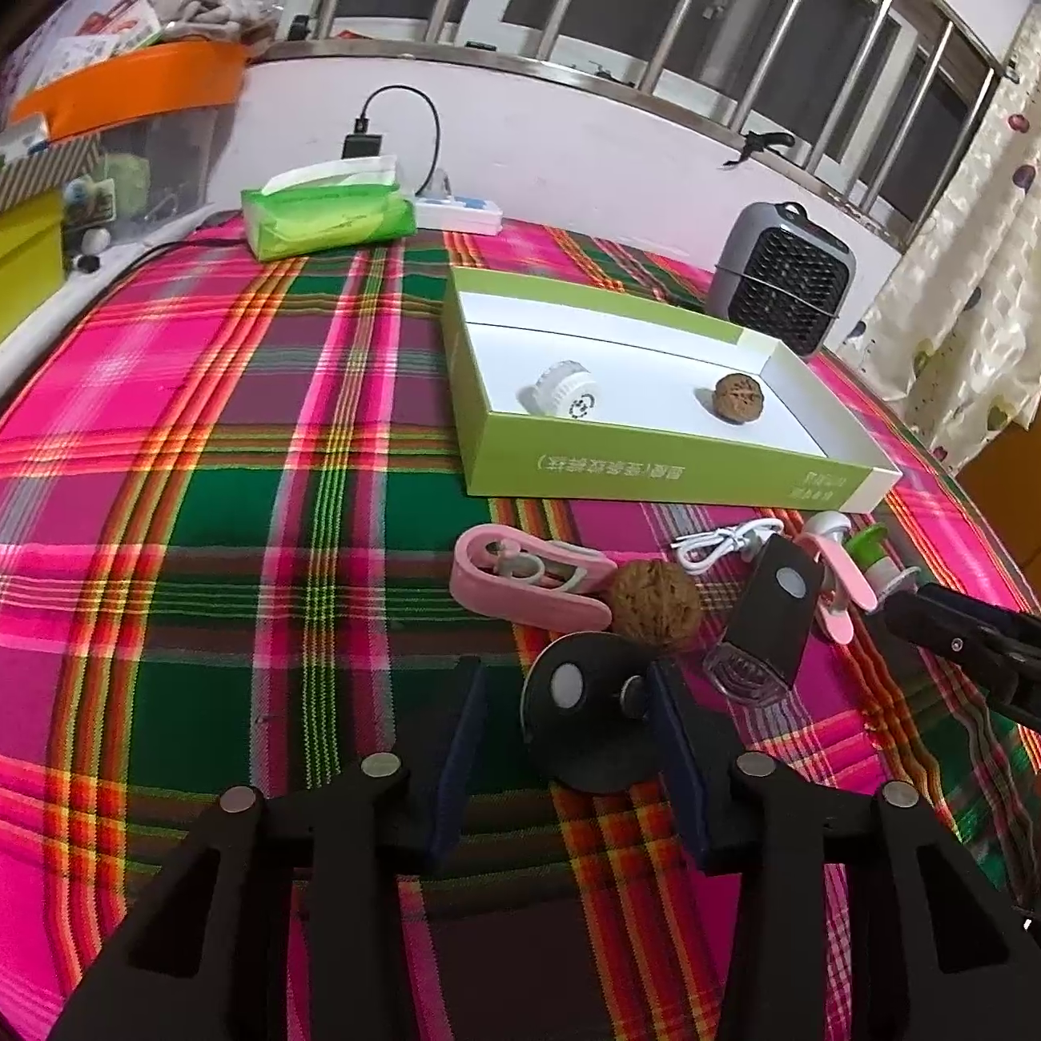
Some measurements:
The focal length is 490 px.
Which direction, left or right as seen by the camera, moves the walnut horizontally farther from the power strip? right
If the image is cropped to the columns between its left edge and the black disc's center, is the green tissue pack's center inside the crop? yes
If the lens is focused on the green box lid, should I tell the photographer to turn the focus nearer or farther to sharpen the power strip? farther
Suppose the green box lid is rotated so it points at the power strip. Does it then point right or left in the camera's view? left
Would turning the camera left reduce the error in centring the green tissue pack? yes
If the walnut must end up exactly halfway across the photo, which way does it travel, right or left? left
